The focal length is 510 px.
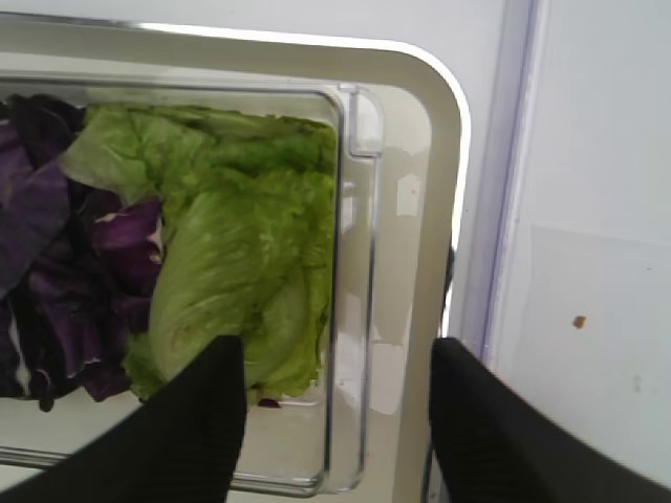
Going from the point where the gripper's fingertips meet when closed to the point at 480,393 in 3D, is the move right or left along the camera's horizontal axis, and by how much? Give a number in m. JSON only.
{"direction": "right", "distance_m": 0.025}

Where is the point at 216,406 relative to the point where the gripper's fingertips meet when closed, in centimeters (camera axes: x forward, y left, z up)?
(-2.3, 2.3, 0.1)

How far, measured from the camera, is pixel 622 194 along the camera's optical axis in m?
0.201

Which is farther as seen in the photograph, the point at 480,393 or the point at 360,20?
the point at 360,20

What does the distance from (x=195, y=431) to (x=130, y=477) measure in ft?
0.063

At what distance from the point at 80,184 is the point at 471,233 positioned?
0.153 metres

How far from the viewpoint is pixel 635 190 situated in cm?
20.1

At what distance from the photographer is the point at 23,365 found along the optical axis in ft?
0.644

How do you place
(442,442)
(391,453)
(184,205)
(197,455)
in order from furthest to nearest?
(391,453)
(184,205)
(442,442)
(197,455)

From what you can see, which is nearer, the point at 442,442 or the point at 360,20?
the point at 442,442

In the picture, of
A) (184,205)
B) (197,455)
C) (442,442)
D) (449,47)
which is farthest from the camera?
(449,47)

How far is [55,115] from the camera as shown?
187 mm

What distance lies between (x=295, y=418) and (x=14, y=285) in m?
0.123

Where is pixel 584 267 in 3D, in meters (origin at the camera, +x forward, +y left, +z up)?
(0.206, -0.099, -0.013)

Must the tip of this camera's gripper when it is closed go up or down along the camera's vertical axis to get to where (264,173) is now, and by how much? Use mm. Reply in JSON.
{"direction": "up", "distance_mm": 55}

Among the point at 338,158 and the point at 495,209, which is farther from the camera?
the point at 495,209

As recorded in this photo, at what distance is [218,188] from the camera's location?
0.560ft

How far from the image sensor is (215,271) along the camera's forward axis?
0.578 feet

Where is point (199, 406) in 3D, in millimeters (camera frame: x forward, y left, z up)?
(88, 24, -29)

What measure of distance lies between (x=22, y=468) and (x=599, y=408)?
25.8 cm

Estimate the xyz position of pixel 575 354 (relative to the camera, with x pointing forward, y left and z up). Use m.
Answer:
(0.212, -0.097, -0.049)

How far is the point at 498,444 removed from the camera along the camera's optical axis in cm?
7.7

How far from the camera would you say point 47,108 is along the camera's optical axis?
18.6cm

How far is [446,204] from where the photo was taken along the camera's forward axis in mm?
202

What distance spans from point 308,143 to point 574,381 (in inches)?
5.78

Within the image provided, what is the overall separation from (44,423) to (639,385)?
0.258m

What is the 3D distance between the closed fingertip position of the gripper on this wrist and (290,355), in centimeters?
9.0
